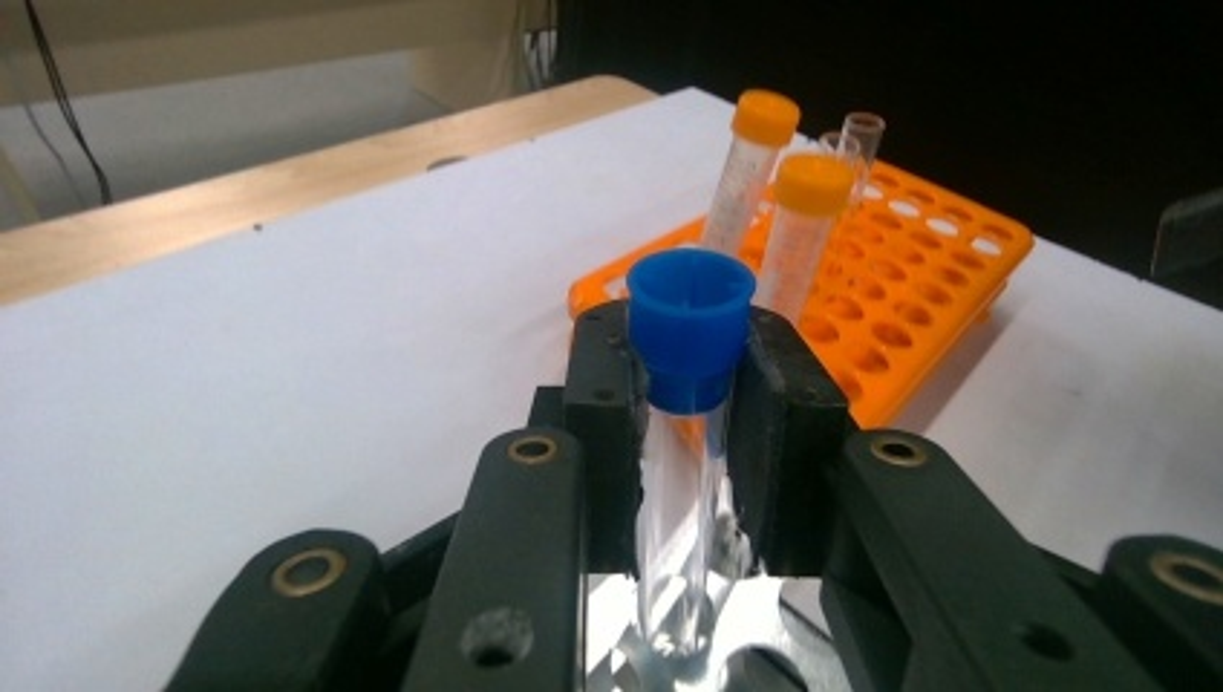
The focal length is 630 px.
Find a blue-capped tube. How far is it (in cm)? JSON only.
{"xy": [690, 284], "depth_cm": 10.0}
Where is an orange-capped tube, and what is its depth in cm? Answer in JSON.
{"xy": [765, 111], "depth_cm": 20.3}
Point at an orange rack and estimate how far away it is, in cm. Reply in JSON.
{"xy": [924, 252], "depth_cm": 30.4}
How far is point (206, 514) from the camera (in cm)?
21.4
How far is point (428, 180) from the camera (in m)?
0.399
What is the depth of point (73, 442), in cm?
22.9
